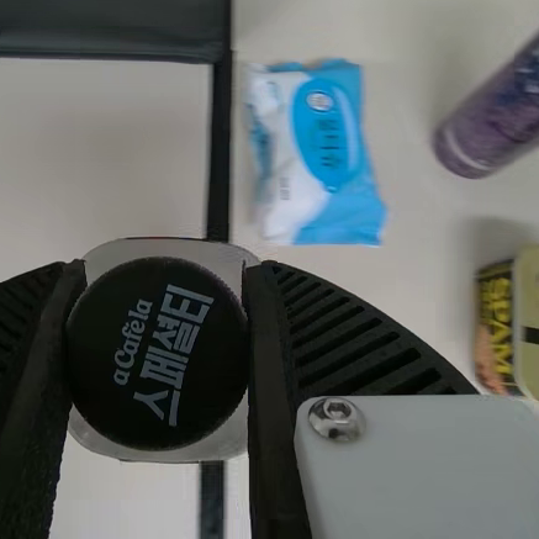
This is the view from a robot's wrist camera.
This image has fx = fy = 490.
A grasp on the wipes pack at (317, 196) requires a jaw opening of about 8 centimeters.
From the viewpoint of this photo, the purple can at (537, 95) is 27 centimeters away.
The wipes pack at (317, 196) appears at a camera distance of 31 centimeters.
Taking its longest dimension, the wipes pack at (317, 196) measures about 12 centimeters.
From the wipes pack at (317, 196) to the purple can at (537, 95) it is 14 centimeters.
